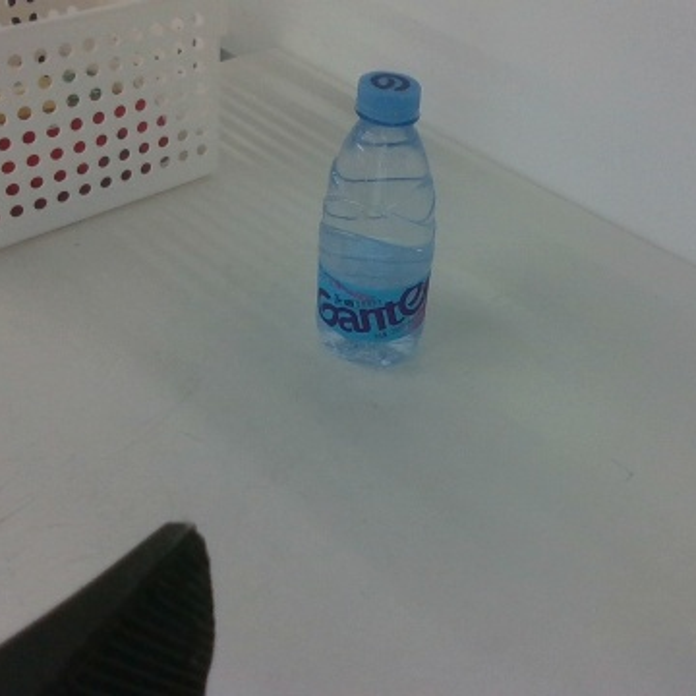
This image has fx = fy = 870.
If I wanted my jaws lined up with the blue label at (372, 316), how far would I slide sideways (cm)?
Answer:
Left: 3.8 cm.
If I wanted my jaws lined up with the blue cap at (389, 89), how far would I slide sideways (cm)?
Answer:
Left: 2.5 cm.
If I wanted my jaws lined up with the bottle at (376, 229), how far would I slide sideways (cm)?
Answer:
Left: 3.4 cm.
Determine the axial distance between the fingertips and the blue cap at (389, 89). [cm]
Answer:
33.3 cm.
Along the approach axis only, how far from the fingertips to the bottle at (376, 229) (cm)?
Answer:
34.6 cm.
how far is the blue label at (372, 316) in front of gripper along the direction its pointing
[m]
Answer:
0.361 m.
